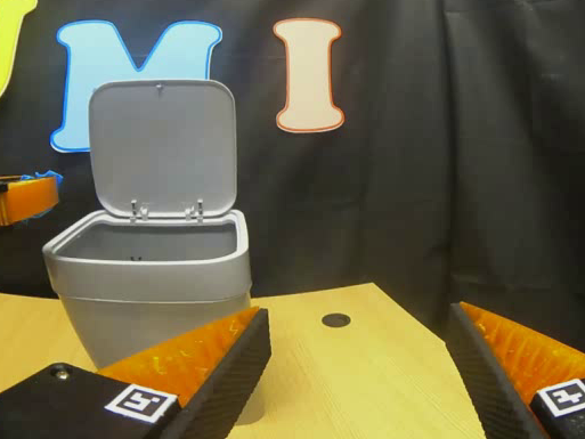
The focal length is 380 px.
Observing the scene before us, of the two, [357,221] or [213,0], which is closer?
[213,0]

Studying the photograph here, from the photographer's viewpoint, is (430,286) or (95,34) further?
(430,286)

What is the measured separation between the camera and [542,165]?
26.59 inches

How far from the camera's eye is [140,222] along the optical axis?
1.532ft

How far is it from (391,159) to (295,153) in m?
0.239

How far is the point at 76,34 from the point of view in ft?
1.893

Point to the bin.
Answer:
(152, 284)

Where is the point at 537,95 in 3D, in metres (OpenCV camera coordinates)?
(0.555, -0.306, 0.636)

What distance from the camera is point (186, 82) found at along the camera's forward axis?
0.424 metres

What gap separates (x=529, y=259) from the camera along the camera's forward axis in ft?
2.439

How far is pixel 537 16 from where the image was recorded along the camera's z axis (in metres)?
0.566

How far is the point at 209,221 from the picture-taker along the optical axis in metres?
0.491

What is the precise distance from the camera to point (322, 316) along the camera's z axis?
766 millimetres

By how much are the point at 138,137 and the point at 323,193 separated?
1.592 ft

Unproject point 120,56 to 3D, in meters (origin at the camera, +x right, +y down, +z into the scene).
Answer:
(-0.378, -0.355, 0.622)

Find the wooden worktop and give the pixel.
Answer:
(346, 433)

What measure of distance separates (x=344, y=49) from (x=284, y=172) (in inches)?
14.31

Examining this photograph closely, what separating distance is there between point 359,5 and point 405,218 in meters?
0.634

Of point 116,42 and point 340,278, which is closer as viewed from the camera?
point 116,42
